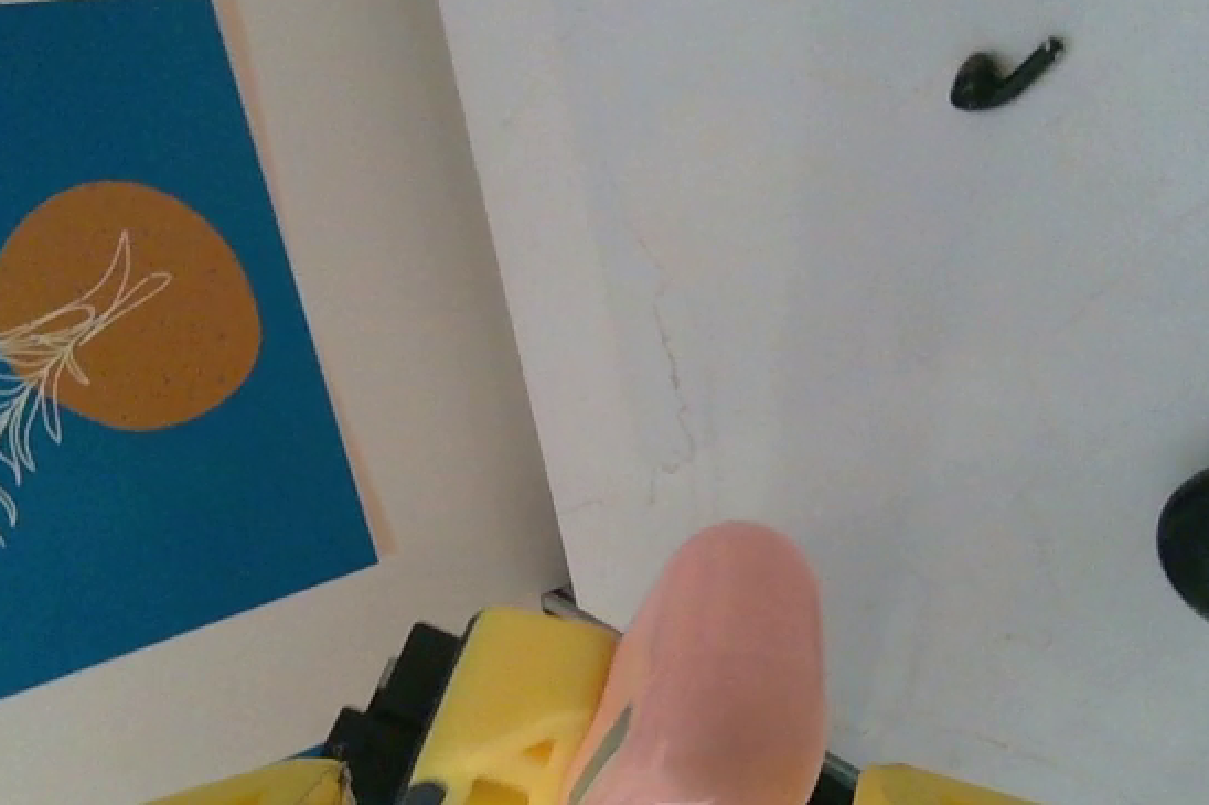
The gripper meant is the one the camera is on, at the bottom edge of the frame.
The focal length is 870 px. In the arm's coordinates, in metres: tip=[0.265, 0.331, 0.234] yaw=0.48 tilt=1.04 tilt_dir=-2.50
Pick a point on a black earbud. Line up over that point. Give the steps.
Black earbud: pixel (978, 89)
Going straight down, the gripper lands at: (651, 777)
Offset right in the picture ≈ -0.131 m (measured parallel to the ground, though from here the point appears right of the landing spot)
Offset up in the picture ≈ 0.036 m
Picture right, in the arm's axes = (cos(yaw), sin(yaw)) = (cos(0.48), sin(0.48)) = (0.887, 0.462)
Picture up, in the arm's axes = (-sin(yaw), cos(yaw)) = (-0.462, 0.887)
Move = offset right × picture right + offset up × picture up = -0.131 × (0.887, 0.462) + 0.036 × (-0.462, 0.887) = (-0.133, -0.029) m
New position = tip + move = (0.265, 0.331) + (-0.133, -0.029) = (0.132, 0.302) m
Distance to move = √((-0.133)² + (-0.029)²) = 0.136 m
Lined up before the move (within 0.02 m)? 0.136 ≥ 0.02, so no
